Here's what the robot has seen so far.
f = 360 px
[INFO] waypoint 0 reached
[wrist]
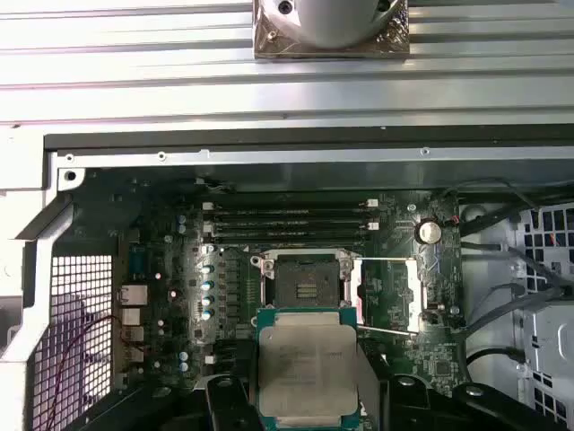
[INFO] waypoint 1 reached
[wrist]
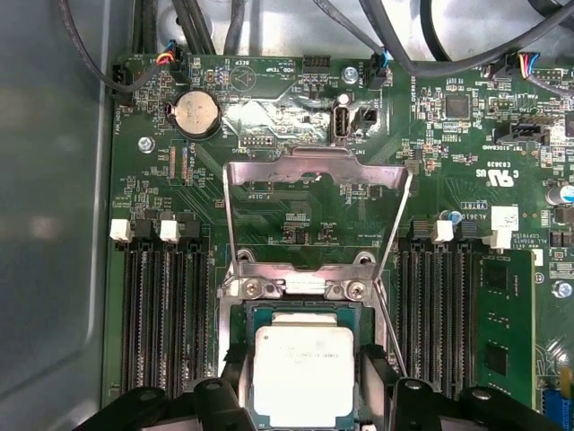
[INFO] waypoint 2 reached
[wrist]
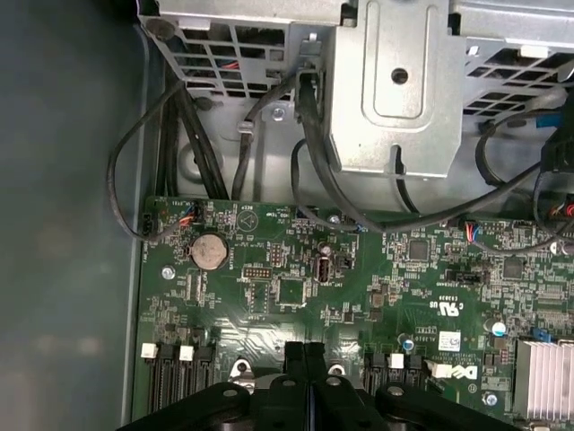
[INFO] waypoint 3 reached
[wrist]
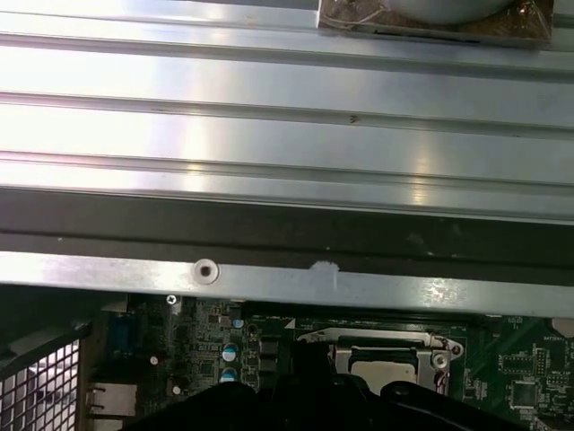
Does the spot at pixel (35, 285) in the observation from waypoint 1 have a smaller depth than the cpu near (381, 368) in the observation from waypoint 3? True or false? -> True
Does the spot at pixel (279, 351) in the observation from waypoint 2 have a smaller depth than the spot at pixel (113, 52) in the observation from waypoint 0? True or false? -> True
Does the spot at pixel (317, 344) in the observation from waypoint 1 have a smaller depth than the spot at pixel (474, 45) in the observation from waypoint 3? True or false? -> True
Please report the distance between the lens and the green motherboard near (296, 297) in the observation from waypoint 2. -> 208 millimeters
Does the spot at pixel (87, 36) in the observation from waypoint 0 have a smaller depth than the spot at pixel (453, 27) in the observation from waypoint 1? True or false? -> False
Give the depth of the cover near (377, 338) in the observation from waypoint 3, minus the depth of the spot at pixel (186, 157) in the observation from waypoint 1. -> 51 millimeters
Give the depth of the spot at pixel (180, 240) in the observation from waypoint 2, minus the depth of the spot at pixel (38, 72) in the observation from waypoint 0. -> -163 millimeters
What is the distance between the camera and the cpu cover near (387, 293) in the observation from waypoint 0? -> 325 millimeters
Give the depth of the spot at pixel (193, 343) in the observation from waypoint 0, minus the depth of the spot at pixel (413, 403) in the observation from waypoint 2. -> 223 millimeters
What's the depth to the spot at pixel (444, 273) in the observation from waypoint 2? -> 211 millimeters
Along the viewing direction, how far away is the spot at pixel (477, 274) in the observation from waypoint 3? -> 69 millimeters
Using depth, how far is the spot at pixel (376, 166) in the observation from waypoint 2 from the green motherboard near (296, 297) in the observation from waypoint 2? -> 107 millimeters
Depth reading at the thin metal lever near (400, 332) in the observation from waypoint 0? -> 300 millimeters
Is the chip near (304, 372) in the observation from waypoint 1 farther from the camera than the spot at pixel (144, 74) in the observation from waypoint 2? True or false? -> False
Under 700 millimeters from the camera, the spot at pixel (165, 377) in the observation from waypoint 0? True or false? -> True
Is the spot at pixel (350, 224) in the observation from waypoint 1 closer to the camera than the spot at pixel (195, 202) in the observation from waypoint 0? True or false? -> True
